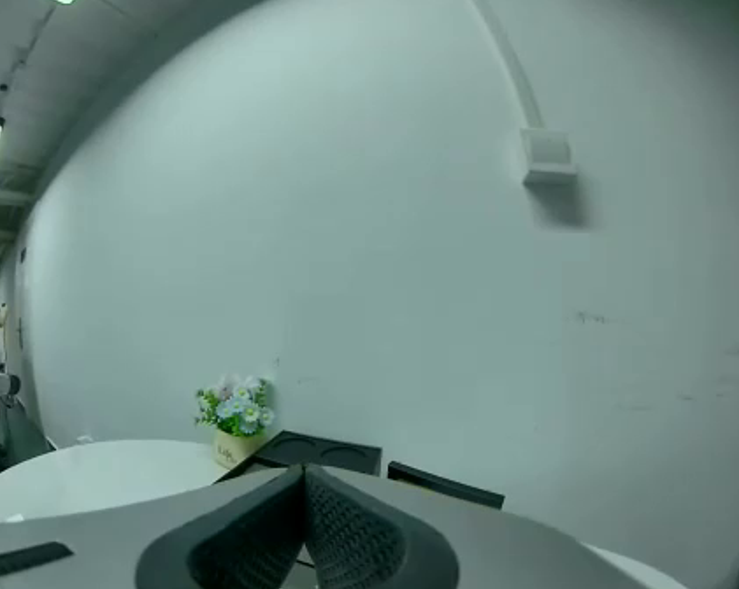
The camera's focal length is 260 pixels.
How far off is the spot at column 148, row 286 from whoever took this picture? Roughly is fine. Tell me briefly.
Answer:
Roughly 65 cm from the viewpoint.
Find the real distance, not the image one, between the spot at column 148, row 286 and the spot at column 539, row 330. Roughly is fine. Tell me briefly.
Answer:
The distance is about 99 cm.
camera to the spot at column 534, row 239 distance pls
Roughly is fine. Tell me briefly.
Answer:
Close to 44 cm.
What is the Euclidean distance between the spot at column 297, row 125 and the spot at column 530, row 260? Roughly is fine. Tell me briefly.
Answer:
Close to 55 cm.
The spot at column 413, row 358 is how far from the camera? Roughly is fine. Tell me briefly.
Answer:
Around 47 cm.
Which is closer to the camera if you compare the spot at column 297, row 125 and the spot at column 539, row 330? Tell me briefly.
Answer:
The spot at column 539, row 330 is closer.
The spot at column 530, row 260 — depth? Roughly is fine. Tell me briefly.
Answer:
It's roughly 44 cm from the lens.
